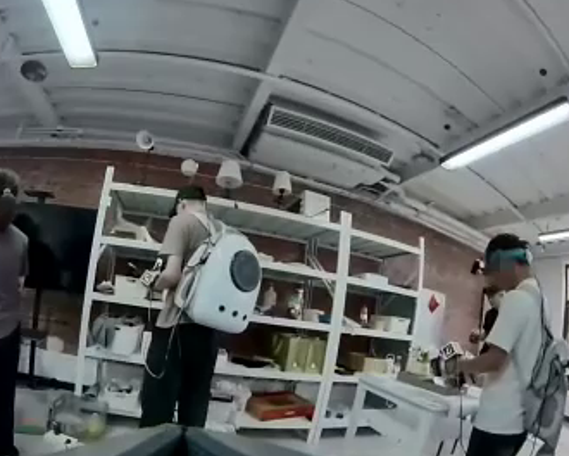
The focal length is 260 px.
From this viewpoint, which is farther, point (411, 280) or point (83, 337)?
point (411, 280)

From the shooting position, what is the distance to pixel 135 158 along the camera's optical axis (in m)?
2.373

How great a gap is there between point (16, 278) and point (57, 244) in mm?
1044

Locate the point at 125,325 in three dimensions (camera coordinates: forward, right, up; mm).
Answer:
(1405, -1036, -620)

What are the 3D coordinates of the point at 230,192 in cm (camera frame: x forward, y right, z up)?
(211.4, -42.0, 29.1)

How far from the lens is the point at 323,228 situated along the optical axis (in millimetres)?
2370

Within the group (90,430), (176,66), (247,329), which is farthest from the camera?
(247,329)

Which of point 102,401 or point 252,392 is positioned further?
point 252,392

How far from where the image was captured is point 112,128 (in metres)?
2.480

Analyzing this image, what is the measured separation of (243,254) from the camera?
1.162 metres

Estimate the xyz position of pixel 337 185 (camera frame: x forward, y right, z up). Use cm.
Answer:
(312.4, 58.6, 47.1)

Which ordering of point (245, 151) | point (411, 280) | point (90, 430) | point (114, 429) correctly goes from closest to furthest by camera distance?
point (90, 430) < point (114, 429) < point (245, 151) < point (411, 280)

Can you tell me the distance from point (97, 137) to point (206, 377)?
249.6cm

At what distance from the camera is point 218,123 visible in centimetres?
263.5

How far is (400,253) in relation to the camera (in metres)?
2.789

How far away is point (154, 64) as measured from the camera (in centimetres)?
184.4

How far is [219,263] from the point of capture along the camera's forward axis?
3.522ft

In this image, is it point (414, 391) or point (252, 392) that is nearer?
point (414, 391)

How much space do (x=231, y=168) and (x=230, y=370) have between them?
156.2 centimetres

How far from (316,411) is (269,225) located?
1651 millimetres

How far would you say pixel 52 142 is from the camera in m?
1.963

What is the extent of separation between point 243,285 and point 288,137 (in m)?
1.695

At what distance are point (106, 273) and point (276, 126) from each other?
194.9 centimetres
